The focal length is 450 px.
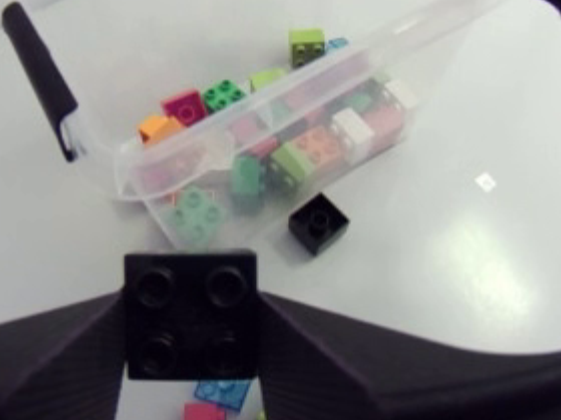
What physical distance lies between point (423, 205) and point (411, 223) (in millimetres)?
21

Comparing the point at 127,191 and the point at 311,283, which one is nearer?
the point at 127,191

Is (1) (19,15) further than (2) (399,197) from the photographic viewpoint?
No

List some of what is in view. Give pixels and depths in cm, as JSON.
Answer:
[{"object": "black brick", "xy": [193, 315], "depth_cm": 10.2}, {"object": "black lid handle", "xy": [45, 77], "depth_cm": 17.1}]

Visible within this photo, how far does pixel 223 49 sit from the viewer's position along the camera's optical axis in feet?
1.212

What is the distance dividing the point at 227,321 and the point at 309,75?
0.121 meters

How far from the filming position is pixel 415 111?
0.360 m

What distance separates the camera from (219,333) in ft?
0.337

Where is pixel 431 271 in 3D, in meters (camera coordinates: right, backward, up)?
(0.116, -0.331, -0.047)

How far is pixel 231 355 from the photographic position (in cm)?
10.3

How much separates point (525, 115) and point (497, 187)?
10.5cm

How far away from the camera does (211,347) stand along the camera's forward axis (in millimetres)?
100

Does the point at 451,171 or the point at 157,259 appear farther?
the point at 451,171

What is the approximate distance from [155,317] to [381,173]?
0.299 m

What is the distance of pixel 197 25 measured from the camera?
33.5 cm

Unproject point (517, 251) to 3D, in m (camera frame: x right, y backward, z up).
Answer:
(0.199, -0.341, -0.036)

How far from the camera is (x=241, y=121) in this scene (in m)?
0.177

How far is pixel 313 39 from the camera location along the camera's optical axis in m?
0.396
